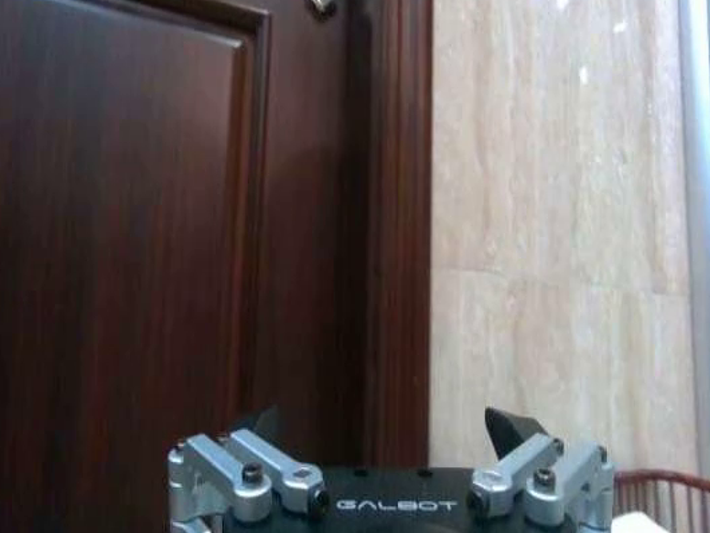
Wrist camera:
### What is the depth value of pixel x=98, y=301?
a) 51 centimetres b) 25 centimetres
a)

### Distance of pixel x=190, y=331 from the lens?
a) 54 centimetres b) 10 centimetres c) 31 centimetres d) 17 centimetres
a)

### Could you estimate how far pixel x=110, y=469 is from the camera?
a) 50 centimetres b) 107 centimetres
a)

